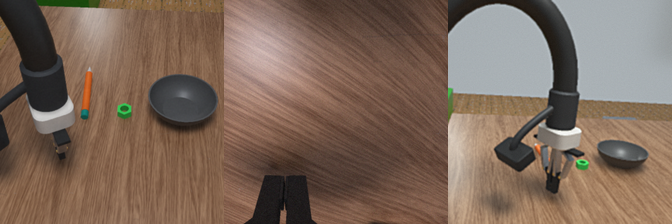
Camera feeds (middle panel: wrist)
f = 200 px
How far does the camera sit from the point at [310, 79]? Roughly is fine. Don't use digits.
Nine centimetres
How far does the camera sit from the point at [246, 178]? Roughly is fine. Don't use digits.
Eleven centimetres
How far does the camera sit from the point at [418, 172]? Roughly is fine. Don't use digits.
Thirteen centimetres
